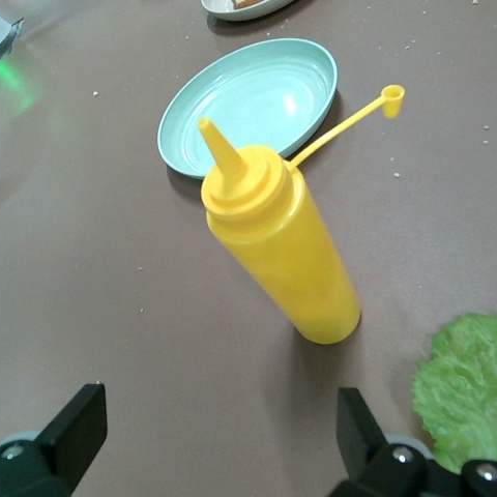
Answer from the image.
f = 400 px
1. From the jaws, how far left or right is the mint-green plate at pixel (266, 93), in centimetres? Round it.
3 cm to the right
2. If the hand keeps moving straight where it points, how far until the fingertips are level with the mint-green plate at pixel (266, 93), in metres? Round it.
0.30 m
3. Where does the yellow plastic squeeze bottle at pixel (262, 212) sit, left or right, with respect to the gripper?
right
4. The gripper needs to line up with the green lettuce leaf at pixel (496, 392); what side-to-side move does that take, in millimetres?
143 mm to the right
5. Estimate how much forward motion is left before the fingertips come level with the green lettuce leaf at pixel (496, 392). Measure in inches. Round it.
2 in
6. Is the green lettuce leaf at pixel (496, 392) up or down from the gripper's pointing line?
down
